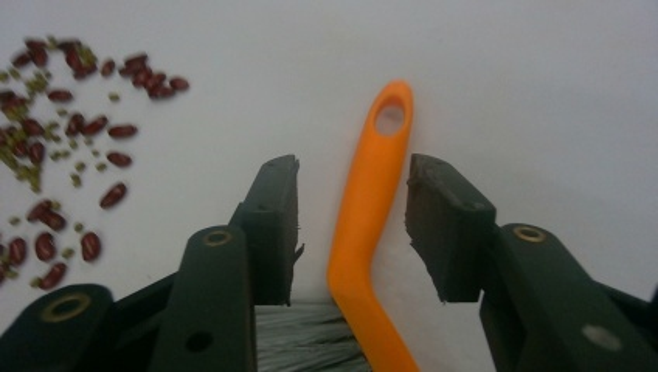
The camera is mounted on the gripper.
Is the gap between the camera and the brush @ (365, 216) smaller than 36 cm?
Yes
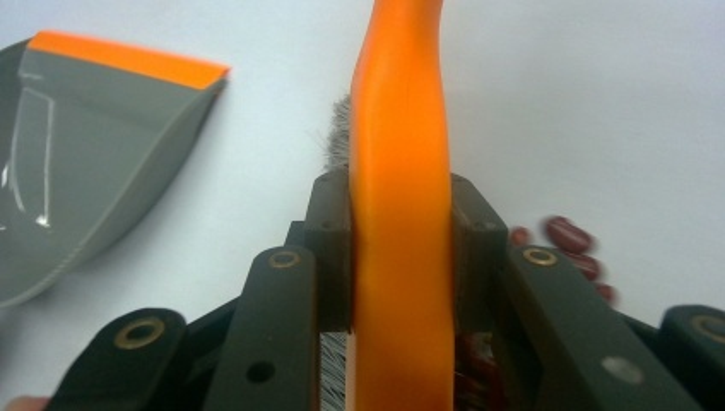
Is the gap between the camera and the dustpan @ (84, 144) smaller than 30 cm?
Yes
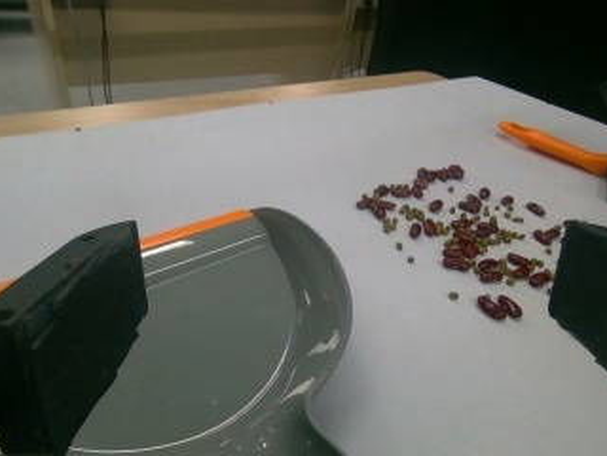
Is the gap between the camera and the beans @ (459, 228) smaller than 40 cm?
Yes
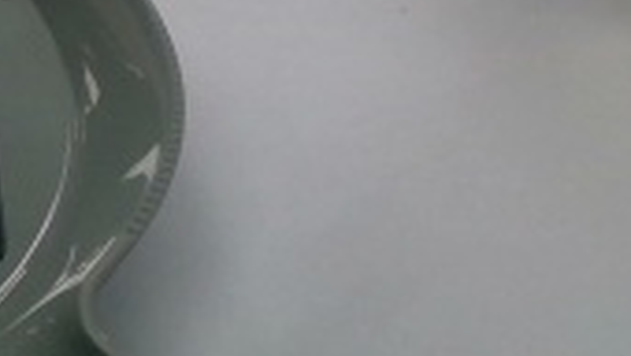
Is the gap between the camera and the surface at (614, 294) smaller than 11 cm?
No
